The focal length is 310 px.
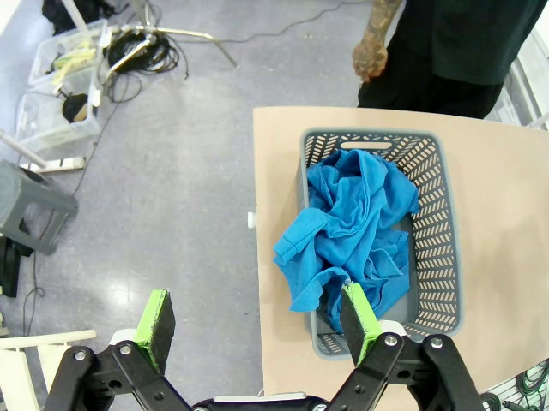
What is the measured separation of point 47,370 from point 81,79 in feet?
5.002

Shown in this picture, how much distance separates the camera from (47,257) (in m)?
1.283

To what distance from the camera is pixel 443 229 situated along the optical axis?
1.364 feet

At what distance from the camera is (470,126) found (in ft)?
1.901

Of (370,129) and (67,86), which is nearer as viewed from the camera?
(370,129)

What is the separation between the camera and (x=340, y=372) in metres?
0.456

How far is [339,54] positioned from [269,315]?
1.602 metres

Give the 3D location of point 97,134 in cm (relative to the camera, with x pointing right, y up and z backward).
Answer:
(-94.8, 38.3, -144.9)

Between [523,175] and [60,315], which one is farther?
[60,315]

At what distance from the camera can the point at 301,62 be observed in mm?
1590

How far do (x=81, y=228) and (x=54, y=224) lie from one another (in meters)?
0.143

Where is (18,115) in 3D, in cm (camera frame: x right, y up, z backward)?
(-176.1, 62.8, -154.3)

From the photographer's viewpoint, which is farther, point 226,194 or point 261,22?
point 261,22

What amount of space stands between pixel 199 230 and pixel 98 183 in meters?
0.597

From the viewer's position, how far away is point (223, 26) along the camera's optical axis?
64.51 inches

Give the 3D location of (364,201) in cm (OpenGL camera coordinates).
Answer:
(11.7, 0.6, -39.2)

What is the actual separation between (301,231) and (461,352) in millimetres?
420

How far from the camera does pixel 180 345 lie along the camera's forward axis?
1.226 meters

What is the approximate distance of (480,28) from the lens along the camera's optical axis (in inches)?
19.15

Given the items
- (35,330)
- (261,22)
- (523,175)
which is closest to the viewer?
(523,175)

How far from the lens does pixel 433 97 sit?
0.752 m

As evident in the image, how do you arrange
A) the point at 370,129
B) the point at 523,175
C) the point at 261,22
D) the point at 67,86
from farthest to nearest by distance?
the point at 261,22, the point at 67,86, the point at 523,175, the point at 370,129

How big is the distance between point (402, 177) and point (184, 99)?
1338mm
